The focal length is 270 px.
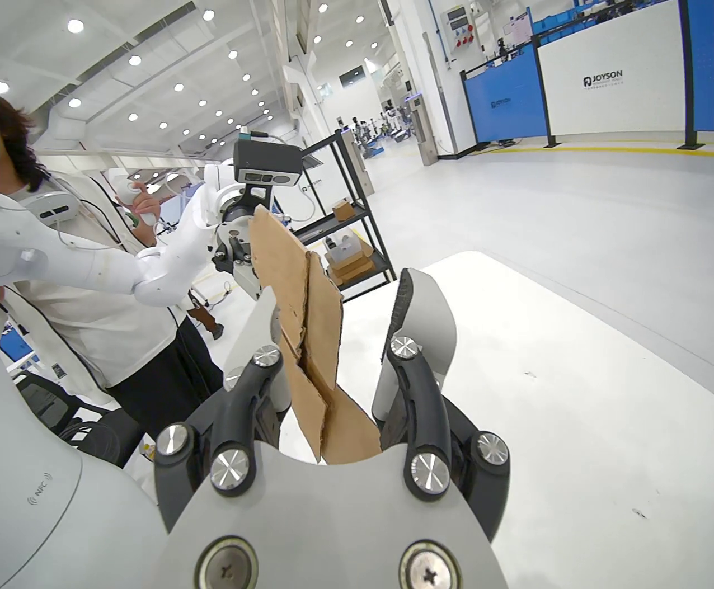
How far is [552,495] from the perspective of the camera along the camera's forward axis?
10.21 inches

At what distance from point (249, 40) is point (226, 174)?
5.850 metres

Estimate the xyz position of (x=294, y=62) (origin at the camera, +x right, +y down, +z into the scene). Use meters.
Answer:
(-1.172, -4.293, 4.852)

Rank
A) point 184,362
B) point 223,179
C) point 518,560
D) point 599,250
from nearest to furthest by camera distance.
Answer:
point 518,560, point 223,179, point 184,362, point 599,250

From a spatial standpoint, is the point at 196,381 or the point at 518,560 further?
the point at 196,381

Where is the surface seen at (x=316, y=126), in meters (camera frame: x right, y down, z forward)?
(-0.814, -3.240, 5.189)

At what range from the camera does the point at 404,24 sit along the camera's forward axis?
309.4 cm

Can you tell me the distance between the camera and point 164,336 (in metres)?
0.733

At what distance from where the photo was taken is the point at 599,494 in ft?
0.795

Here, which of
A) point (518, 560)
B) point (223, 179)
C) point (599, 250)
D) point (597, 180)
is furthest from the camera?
point (597, 180)

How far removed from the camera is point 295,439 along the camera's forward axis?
0.442m

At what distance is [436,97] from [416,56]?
0.532m

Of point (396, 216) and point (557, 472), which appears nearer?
point (557, 472)

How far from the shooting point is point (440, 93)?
337.0cm

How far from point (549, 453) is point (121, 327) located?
2.838ft

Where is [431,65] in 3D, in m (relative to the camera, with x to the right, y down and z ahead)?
(0.891, -2.758, 3.195)

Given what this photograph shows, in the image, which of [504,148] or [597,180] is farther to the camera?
[504,148]

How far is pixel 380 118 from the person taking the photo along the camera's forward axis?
5.289 meters

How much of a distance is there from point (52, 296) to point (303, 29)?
5760 mm

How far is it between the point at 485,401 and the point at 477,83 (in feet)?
13.970

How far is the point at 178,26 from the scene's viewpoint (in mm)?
3303

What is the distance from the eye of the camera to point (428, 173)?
4.248 metres

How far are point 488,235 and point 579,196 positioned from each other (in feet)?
2.284
